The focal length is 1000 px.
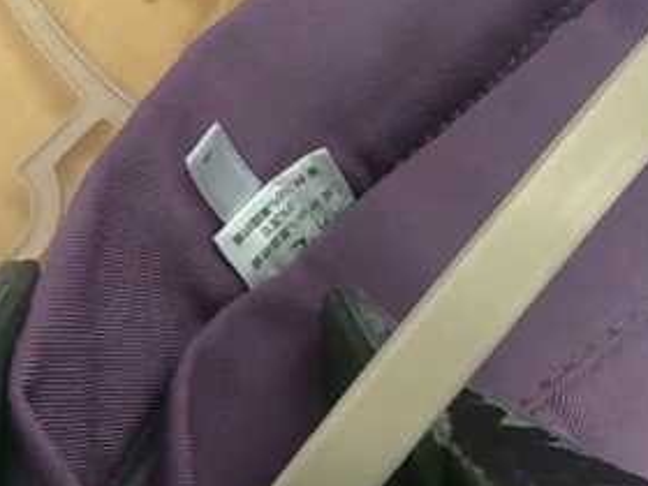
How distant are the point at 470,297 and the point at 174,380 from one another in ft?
0.18

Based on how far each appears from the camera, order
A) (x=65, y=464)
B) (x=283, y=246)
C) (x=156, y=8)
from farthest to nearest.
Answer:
(x=156, y=8), (x=283, y=246), (x=65, y=464)

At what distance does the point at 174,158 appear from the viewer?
0.15 metres

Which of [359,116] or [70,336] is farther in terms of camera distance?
[359,116]

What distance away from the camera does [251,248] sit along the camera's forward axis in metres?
0.15

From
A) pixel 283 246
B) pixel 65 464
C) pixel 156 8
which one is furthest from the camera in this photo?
pixel 156 8

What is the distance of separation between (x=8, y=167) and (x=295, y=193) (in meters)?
0.42

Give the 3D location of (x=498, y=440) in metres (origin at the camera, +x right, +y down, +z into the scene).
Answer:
(0.015, 0.017, 0.091)

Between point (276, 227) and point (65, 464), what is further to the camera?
point (276, 227)

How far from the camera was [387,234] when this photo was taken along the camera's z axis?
14.3 cm

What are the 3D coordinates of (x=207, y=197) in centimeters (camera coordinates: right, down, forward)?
(-1.8, -0.7, 15.0)

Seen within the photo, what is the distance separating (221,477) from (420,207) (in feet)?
0.15

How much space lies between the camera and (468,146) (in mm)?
146

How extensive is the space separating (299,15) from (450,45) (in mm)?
24

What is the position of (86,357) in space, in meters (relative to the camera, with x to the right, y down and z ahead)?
(-0.032, 0.015, 0.132)

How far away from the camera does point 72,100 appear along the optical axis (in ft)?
1.79

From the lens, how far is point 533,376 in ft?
0.45

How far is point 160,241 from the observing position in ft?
0.47

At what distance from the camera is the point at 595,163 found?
0.10m

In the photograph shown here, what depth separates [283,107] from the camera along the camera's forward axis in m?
0.16
